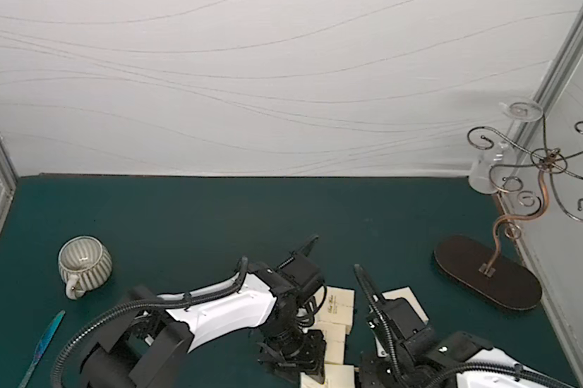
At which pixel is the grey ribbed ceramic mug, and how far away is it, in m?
(85, 259), 1.074 m
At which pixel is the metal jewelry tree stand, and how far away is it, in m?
(531, 165), 0.824 m
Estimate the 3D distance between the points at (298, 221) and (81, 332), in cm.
77.3
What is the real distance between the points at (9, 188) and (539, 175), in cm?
111.9
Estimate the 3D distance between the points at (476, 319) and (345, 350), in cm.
28.3
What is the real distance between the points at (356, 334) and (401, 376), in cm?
30.8
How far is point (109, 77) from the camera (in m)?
1.06
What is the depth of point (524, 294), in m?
1.03
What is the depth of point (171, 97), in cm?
109.8
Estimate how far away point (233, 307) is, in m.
0.64
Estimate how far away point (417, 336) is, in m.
0.68
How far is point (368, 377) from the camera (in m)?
0.78
